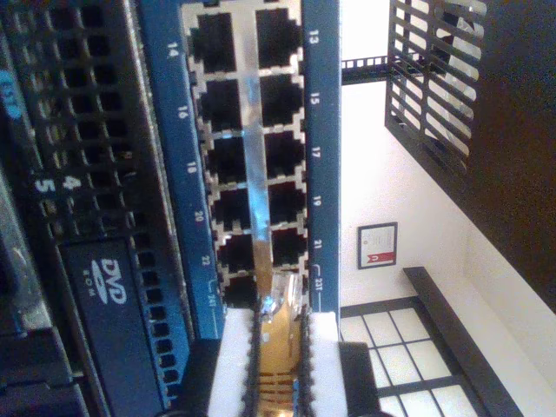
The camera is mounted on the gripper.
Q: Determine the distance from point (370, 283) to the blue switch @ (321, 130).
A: Approx. 5516 millimeters
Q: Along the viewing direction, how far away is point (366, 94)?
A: Approx. 4092 millimeters
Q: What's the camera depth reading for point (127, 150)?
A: Approx. 117 millimeters
